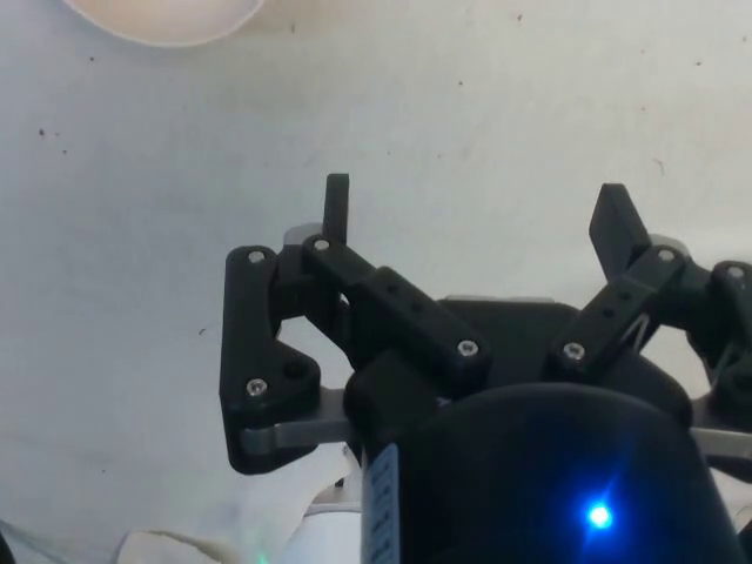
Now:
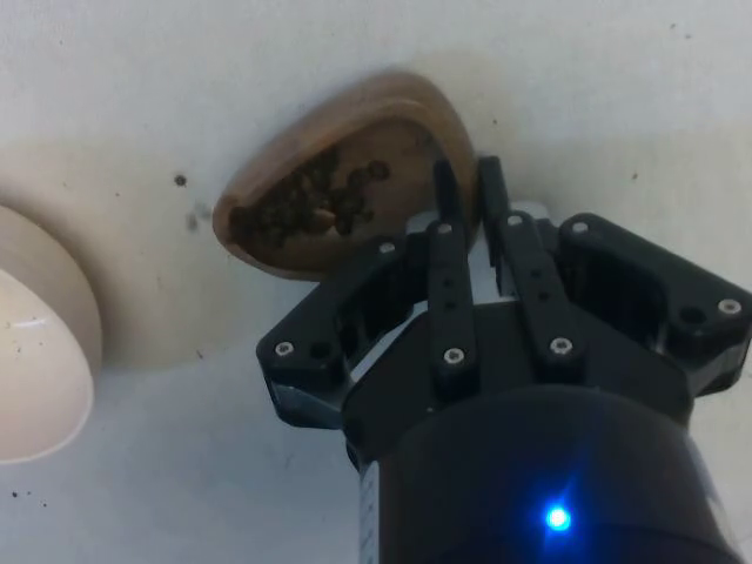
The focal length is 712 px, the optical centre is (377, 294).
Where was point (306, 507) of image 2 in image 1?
[301, 211]
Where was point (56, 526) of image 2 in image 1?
[64, 181]
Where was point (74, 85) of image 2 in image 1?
out of view
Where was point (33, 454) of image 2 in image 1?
[179, 43]
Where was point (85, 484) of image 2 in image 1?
[119, 138]
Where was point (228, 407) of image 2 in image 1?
[289, 90]
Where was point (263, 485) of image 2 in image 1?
[278, 180]
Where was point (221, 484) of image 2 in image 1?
[243, 170]
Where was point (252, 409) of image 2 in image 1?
[307, 98]
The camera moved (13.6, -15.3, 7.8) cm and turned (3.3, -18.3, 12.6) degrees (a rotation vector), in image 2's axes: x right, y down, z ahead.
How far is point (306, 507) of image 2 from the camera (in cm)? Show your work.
In image 1: (301, 211)
Lens distortion: small
With the camera's turn undone = (301, 211) rotated by (-3.3, 18.3, -12.6) degrees = (517, 245)
Shift in y = 245 - 507 = -262 px
Pixels from centre = 245 - 294 = -49 px
Depth = (focal length * move down - pixels from centre * move ahead) / shift = (712 * (-15.3) - (-49) * 7.8) / (-262) = (-10893.6 - (-382.2)) / (-262) = -10511.4 / (-262) = 40.1 cm
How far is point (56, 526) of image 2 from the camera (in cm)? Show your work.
In image 1: (64, 181)
Lens distortion: small
With the camera's turn undone = (64, 181) rotated by (-3.3, 18.3, -12.6) degrees = (298, 271)
Shift in y = 271 - 526 = -255 px
Pixels from centre = 271 - 294 = -23 px
Depth = (focal length * move down - pixels from centre * move ahead) / shift = (712 * (-15.3) - (-23) * 7.8) / (-255) = (-10893.6 - (-179.4)) / (-255) = -10714.2 / (-255) = 42.0 cm
